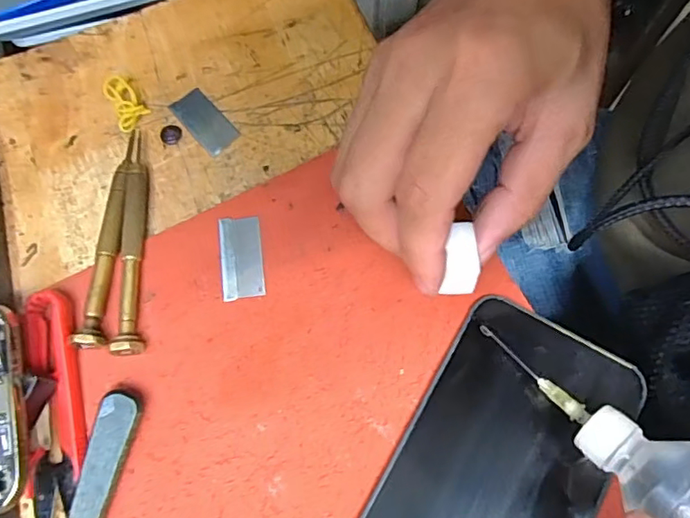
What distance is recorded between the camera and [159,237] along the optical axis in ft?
0.821

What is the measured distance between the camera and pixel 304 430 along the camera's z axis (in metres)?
0.221

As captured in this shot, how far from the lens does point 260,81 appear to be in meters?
0.279

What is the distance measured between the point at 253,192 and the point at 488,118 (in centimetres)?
12.6

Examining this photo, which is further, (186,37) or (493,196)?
(186,37)

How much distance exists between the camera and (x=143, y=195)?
0.253 metres

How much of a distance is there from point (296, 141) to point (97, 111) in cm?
10.6

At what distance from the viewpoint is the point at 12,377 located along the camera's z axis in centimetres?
20.0

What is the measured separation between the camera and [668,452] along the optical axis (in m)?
0.176

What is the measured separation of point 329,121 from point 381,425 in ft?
0.491

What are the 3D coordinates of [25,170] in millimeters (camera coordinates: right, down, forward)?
(-161, -45, 268)

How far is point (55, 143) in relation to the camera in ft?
0.889

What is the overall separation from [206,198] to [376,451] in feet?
0.466

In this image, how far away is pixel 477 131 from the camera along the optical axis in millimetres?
168

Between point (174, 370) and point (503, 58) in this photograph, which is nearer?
point (503, 58)

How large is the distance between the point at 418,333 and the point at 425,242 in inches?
2.35

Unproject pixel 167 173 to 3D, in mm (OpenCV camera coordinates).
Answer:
(-88, -43, 264)

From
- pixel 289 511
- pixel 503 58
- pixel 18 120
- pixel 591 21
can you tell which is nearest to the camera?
pixel 503 58

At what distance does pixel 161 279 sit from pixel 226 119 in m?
0.089

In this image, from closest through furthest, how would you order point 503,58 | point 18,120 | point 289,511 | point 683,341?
point 503,58 → point 289,511 → point 683,341 → point 18,120

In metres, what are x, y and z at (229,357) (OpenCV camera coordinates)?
(-0.050, 0.043, 0.231)

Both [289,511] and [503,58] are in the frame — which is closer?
[503,58]

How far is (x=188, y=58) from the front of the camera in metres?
0.284
